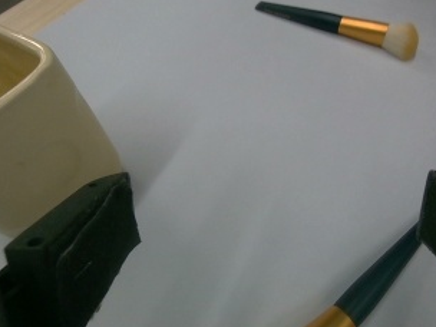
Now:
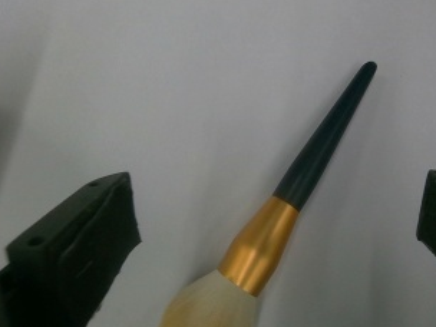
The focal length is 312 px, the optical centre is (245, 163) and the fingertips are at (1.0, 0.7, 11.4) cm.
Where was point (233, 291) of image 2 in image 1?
out of view
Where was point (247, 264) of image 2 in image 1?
out of view
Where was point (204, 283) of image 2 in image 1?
out of view
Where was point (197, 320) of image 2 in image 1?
out of view
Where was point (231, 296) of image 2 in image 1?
out of view
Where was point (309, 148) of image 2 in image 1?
[372, 271]
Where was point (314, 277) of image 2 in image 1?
out of view
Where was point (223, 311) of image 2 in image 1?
out of view
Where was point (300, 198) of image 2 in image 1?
[359, 314]
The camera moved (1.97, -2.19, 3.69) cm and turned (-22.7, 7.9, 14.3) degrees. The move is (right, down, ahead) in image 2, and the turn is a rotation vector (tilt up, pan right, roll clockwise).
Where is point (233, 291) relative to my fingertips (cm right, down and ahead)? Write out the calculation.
Same point in image 1: out of view, so can't triangulate
Depth ≈ 13.5 cm
Right of the camera = (x - centre x) · depth / focal length = (233 - 245) · 13.5 / 312 = -0.5 cm
Down from the camera = (y - centre y) · depth / focal length = (291 - 163) · 13.5 / 312 = 5.5 cm
From the fingertips = (right, down, depth) - fingertips = (-0.5, 5.5, 13.5) - (1.0, 0.7, 11.4) = (-1.5, 4.8, 2.1) cm
Would the fingertips close on that exact spot? no
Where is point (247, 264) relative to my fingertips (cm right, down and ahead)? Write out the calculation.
Same point in image 1: out of view, so can't triangulate
Depth ≈ 14.2 cm
Right of the camera = (x - centre x) · depth / focal length = (247 - 245) · 14.2 / 312 = 0.1 cm
Down from the camera = (y - centre y) · depth / focal length = (264 - 163) · 14.2 / 312 = 4.6 cm
From the fingertips = (right, down, depth) - fingertips = (0.1, 4.6, 14.2) - (1.0, 0.7, 11.4) = (-0.9, 3.9, 2.8) cm
Would the fingertips close on that exact spot? no
